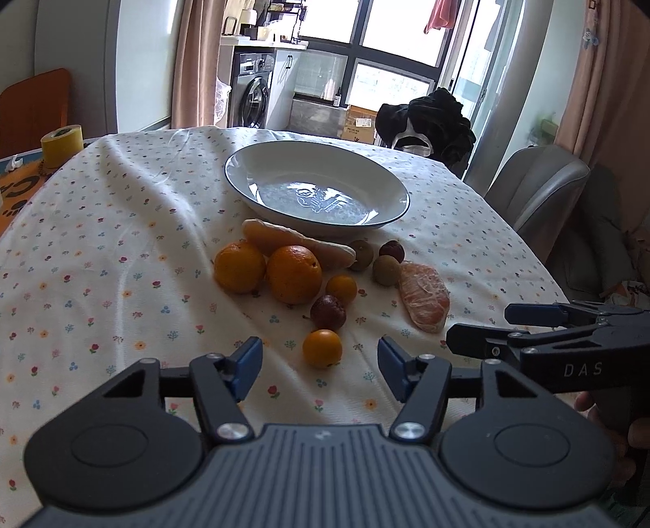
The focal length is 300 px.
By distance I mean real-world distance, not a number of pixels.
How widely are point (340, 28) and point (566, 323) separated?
9.728ft

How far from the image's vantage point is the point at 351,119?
7.563ft

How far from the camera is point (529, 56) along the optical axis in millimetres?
801

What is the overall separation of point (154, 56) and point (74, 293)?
104.0cm

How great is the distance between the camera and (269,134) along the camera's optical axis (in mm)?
501

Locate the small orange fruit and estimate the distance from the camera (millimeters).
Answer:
(321,348), 185 millimeters

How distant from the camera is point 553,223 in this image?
1011 mm

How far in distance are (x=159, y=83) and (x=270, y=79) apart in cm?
121.2

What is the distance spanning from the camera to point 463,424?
5.7cm

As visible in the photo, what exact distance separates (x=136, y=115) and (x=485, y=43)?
2205 mm

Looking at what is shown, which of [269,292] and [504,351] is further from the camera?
[269,292]

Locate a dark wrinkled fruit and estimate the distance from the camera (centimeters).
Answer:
[328, 311], 20.5 centimeters

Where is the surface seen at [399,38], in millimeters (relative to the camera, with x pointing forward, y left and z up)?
(2034, -700, 2072)

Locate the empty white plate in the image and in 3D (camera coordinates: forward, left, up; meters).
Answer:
(317, 190), at (0.360, 0.004, 0.098)

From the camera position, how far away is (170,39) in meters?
0.78

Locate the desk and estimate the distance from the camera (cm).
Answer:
(101, 260), 21.4 cm

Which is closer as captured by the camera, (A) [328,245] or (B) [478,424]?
(B) [478,424]

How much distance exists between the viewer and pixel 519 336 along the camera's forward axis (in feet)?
0.42

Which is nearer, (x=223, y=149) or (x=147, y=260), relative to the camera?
(x=147, y=260)

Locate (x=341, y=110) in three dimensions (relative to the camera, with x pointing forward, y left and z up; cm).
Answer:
(250.4, -18.4, 147.5)

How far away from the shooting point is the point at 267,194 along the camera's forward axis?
12.95 inches
